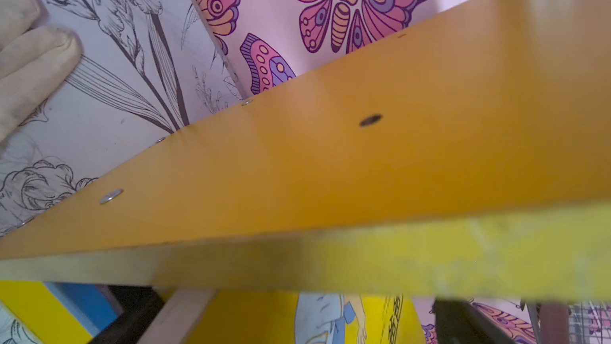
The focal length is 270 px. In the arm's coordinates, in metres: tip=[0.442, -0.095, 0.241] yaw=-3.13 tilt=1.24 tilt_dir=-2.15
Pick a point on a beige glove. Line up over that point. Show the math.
Beige glove: at (0, 67)
Where the gripper would land: (45, 296)
Offset right in the picture ≈ -0.073 m
Offset up in the picture ≈ 0.144 m
Picture right, in the arm's axes = (cos(yaw), sin(yaw)) = (cos(-3.13), sin(-3.13)) = (-1.000, -0.012)
Picture up, in the arm's axes = (-sin(yaw), cos(yaw)) = (0.012, -1.000)
Move = offset right × picture right + offset up × picture up = -0.073 × (-1.000, -0.012) + 0.144 × (0.012, -1.000) = (0.075, -0.143) m
New position = tip + move = (0.442, -0.095) + (0.075, -0.143) = (0.517, -0.238) m
Distance to move = √(0.075² + (-0.143)²) = 0.161 m
Lined up before moving (within 0.02 m)? 0.161 ≥ 0.02, so no
